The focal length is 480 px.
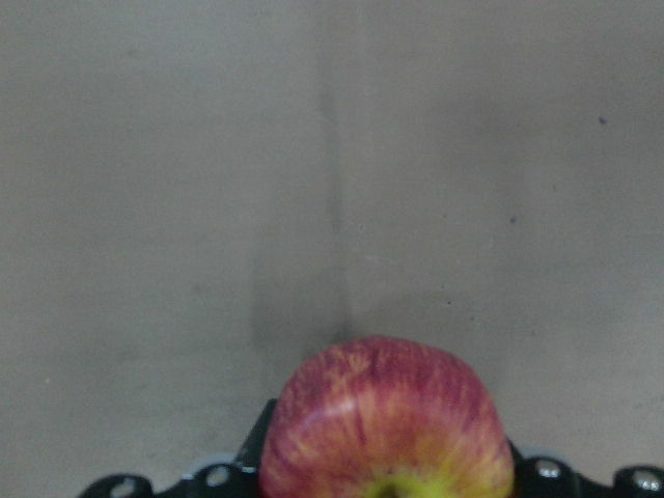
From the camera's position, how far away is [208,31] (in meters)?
0.17

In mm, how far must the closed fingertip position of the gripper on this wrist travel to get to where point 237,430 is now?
46

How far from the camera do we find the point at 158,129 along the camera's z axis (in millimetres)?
167

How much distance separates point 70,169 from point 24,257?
34 mm

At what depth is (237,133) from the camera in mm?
168

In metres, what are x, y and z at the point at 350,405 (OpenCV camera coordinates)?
(0.004, 0.033, 0.104)

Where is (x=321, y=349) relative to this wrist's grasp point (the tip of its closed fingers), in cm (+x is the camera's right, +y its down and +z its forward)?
(-1.6, -2.4, 0.6)

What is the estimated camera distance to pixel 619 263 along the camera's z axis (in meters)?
0.17

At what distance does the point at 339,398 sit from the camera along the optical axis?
0.346 ft

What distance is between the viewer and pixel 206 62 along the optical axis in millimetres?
168

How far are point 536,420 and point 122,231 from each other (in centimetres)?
15.8

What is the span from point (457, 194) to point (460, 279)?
3.0 cm

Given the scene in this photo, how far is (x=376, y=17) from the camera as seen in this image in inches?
6.64

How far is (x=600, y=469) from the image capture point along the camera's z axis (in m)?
0.17

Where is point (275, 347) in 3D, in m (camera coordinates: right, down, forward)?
(-0.020, 0.033, 0.166)

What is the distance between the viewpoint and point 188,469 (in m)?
0.17

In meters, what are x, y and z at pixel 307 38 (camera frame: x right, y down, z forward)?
(-0.009, -0.074, 0.168)

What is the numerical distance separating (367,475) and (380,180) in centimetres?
9.9

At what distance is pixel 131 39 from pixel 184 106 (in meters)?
0.03

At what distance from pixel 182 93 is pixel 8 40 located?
0.209 ft

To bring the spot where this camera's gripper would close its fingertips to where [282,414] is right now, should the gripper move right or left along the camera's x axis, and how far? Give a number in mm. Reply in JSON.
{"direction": "left", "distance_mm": 24}
